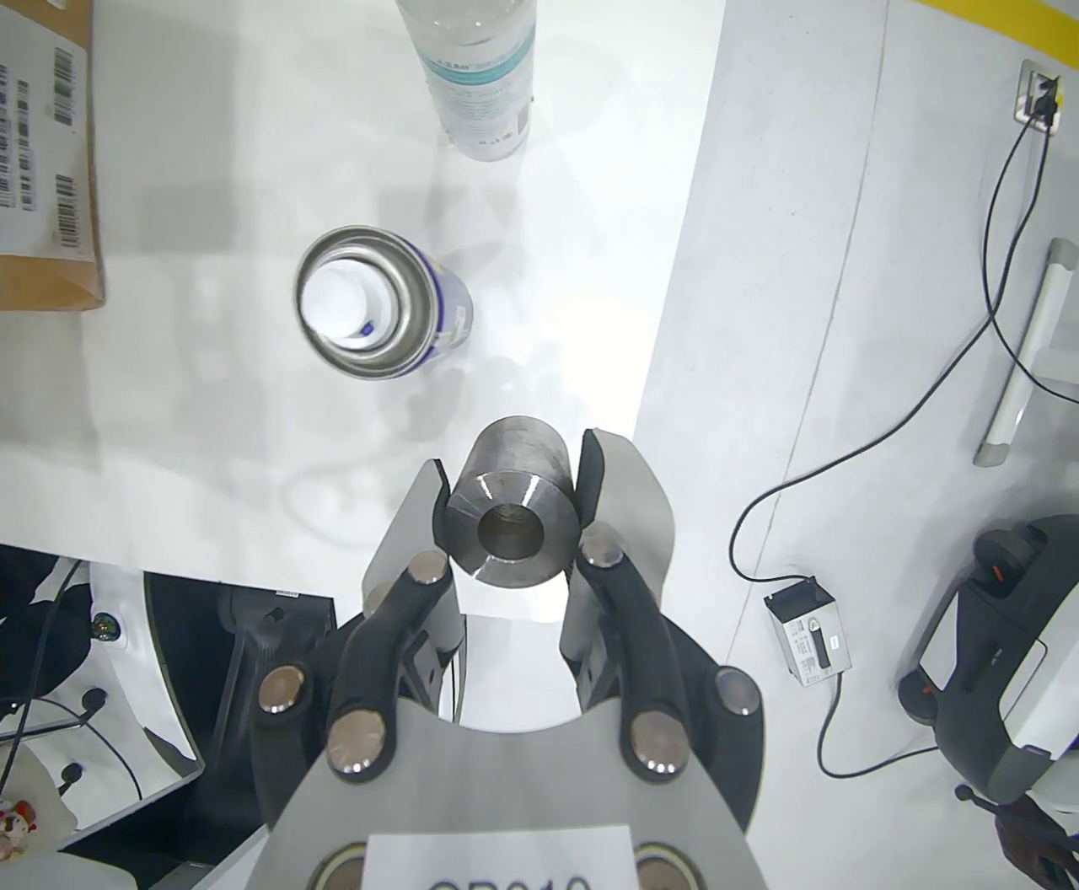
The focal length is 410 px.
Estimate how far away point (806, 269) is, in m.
0.68
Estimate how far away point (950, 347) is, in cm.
71.8
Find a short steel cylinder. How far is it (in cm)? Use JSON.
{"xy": [513, 513], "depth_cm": 11.0}
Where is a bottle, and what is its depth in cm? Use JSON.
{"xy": [482, 76], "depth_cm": 11.6}
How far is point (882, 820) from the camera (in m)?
1.08
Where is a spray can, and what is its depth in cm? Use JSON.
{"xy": [381, 302], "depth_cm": 11.0}
